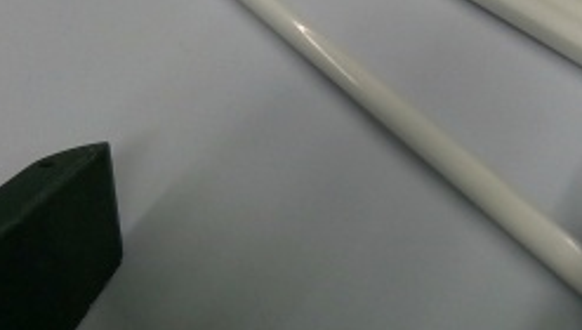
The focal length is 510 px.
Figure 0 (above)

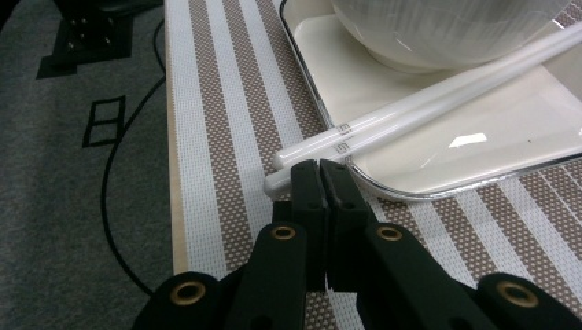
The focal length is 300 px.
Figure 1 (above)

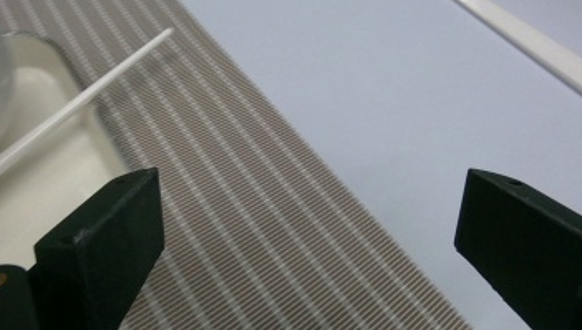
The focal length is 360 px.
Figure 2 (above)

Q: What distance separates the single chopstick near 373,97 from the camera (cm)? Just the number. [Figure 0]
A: 11.1
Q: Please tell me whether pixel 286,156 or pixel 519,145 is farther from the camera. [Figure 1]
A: pixel 519,145
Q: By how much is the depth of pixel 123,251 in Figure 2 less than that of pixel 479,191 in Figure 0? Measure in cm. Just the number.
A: 2.9
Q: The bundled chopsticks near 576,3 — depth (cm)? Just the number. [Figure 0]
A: 11.2
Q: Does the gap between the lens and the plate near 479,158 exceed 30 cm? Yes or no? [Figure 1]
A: no
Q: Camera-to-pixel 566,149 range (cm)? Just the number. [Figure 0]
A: 10.3
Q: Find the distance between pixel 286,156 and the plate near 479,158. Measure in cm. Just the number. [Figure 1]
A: 9.7
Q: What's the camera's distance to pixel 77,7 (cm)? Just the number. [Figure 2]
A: 23.1
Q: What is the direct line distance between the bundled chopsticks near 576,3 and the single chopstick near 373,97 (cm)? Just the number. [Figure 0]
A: 5.3
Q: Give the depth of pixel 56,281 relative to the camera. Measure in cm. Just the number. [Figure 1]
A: 75.1
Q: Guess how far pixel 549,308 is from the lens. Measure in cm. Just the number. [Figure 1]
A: 5.0
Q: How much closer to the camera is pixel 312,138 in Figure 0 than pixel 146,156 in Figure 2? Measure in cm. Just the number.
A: 6.6
